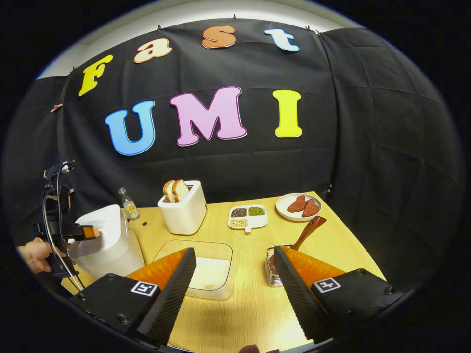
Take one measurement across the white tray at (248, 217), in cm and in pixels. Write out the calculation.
True size ≈ 16.2 cm
Opposite edges: (228, 220), (268, 217)
Apparent size = √((268 - 228)² + (220 - 217)²) = 40 px
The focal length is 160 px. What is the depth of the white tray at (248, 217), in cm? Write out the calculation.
Distance from the camera = focal length × true size / apparent size = 160 × 16.2 / 40 = 64.8 cm
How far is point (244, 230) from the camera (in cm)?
55.5
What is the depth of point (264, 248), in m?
0.449
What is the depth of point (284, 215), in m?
0.569
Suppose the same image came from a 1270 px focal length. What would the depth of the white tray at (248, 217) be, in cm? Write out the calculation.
Distance from the camera = focal length × true size / apparent size = 1270 × 16.2 / 40 = 514.4 cm
